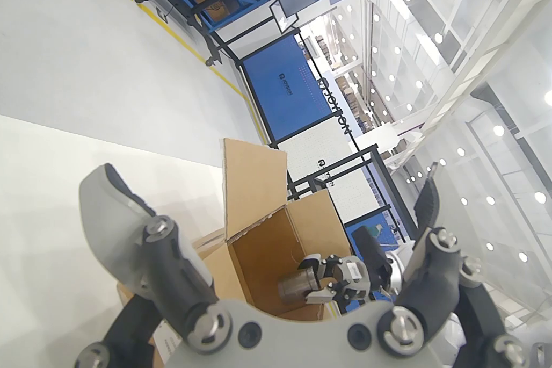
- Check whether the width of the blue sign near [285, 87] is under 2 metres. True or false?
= true
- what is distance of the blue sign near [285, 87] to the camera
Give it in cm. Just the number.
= 365.1
